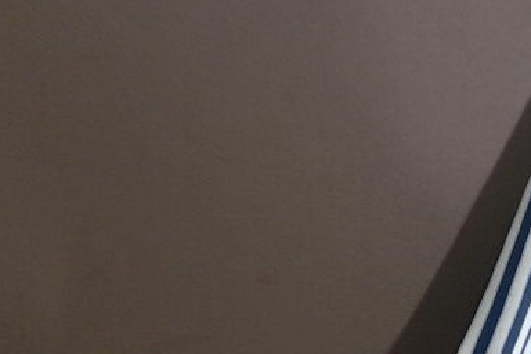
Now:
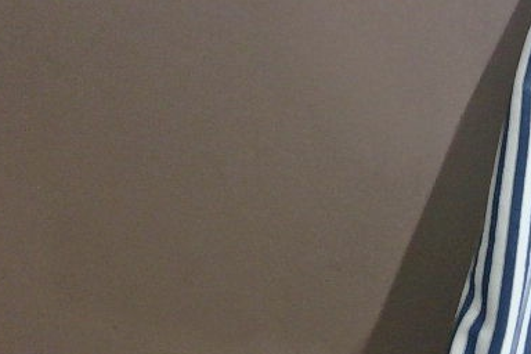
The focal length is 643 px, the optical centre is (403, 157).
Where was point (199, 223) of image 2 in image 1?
[108, 213]
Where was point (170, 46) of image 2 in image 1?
[98, 5]
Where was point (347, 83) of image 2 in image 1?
[298, 70]
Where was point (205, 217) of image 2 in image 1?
[115, 207]
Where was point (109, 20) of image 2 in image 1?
out of view
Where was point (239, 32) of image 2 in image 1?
out of view
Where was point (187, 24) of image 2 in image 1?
out of view
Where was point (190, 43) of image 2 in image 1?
[120, 5]
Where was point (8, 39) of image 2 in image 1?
out of view
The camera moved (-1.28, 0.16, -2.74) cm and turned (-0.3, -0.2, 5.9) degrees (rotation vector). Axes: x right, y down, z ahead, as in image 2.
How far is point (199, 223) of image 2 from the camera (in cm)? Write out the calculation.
Same point in image 1: (108, 213)
Lens distortion: small
Corrected for the turn = (108, 213) rotated by (0.3, 0.2, -5.9) degrees = (118, 239)
Shift in x = 118 - 199 = -81 px
Pixels from centre = 118 - 403 = -285 px
Depth = (focal length * move right - pixels from centre * move ahead) / shift = (643 * (-1.28) - (-285) * (-2.74)) / (-81) = (-823.04 - 780.9) / (-81) = -1603.94 / (-81) = 19.8 cm
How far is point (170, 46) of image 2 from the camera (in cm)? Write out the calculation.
Same point in image 1: (98, 5)
Lens distortion: small
Corrected for the turn = (98, 5) rotated by (0.3, 0.2, -5.9) degrees = (86, 34)
Shift in x = 86 - 170 = -84 px
Pixels from centre = 86 - 403 = -317 px
Depth = (focal length * move right - pixels from centre * move ahead) / shift = (643 * (-1.28) - (-317) * (-2.74)) / (-84) = (-823.04 - 868.58) / (-84) = -1691.62 / (-84) = 20.1 cm
